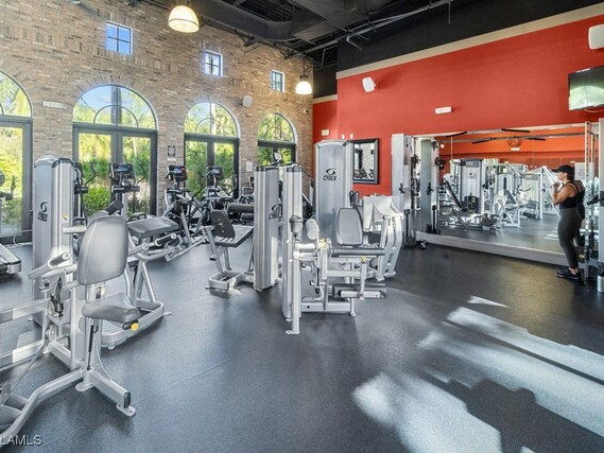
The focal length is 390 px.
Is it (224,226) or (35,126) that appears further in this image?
(35,126)

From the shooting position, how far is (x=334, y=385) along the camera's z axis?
2.55 metres

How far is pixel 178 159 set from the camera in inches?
364

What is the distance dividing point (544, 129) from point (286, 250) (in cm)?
533

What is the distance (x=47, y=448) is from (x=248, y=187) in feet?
26.7

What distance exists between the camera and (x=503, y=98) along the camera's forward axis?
22.2 ft

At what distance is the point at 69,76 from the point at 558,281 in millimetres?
8964

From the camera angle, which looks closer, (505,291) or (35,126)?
(505,291)

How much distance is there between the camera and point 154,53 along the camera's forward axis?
875 centimetres

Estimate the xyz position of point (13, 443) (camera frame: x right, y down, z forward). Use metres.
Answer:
(-1.44, 1.08, 1.98)

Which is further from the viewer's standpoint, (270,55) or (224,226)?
(270,55)

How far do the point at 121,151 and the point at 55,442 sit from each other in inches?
294

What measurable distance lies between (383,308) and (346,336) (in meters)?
0.88

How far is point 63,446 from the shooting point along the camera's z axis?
6.50 ft

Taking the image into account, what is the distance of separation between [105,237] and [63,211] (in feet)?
3.49

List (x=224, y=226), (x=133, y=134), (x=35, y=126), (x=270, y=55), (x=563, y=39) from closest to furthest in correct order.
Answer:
(x=224, y=226)
(x=563, y=39)
(x=35, y=126)
(x=133, y=134)
(x=270, y=55)

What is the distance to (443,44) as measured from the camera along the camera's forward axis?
24.9 ft

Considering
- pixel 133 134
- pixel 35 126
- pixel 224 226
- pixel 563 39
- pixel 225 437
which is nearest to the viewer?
pixel 225 437

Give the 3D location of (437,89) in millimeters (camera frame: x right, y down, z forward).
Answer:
(2695, -2715, 7725)

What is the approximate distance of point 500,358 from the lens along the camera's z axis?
295cm

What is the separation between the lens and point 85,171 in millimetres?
8037

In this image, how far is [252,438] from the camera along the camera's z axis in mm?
2033

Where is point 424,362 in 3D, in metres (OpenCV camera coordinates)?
(0.90, 1.00, 2.88)
